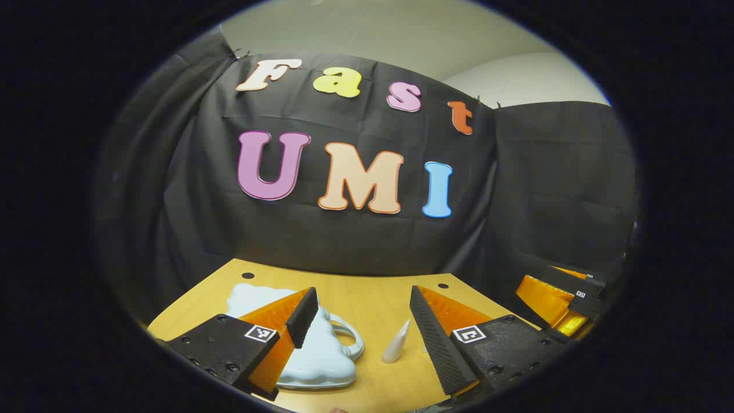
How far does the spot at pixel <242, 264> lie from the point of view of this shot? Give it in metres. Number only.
0.66
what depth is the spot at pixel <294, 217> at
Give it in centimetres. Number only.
72
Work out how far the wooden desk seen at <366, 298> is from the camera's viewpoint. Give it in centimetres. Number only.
62
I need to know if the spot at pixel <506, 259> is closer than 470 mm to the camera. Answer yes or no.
no
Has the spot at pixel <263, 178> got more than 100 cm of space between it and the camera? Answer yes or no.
no
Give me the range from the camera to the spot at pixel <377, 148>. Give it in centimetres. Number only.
77
